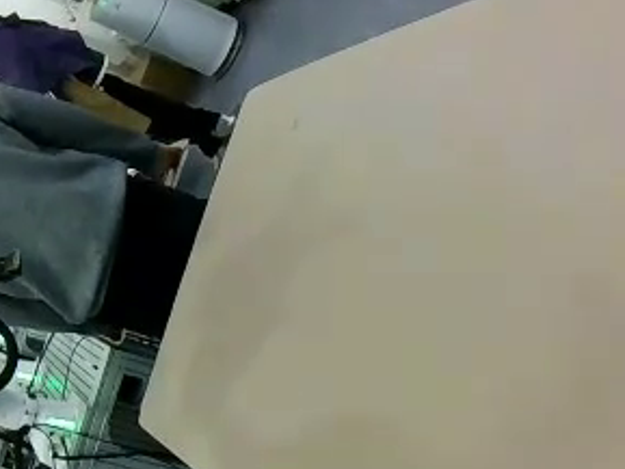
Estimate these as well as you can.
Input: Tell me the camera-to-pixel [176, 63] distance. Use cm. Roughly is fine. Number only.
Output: 489
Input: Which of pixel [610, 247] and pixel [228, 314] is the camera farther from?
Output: pixel [228, 314]
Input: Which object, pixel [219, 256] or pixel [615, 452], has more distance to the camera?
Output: pixel [219, 256]
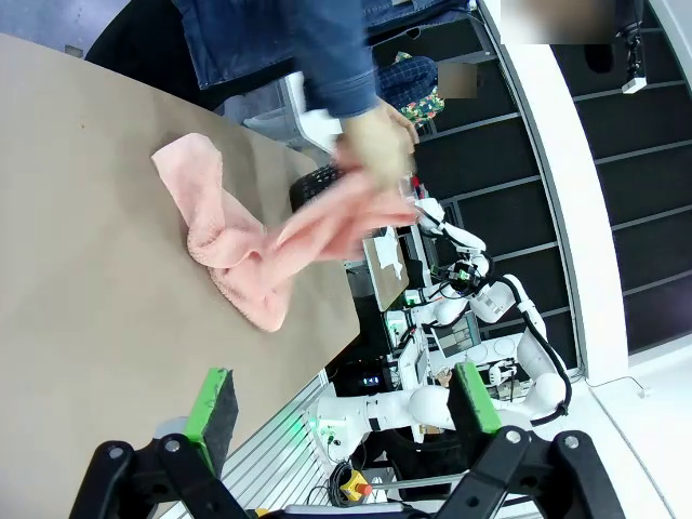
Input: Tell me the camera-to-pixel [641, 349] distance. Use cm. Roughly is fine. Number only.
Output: 349
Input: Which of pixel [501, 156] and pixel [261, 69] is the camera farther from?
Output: pixel [501, 156]
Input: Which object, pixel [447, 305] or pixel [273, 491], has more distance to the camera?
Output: pixel [447, 305]
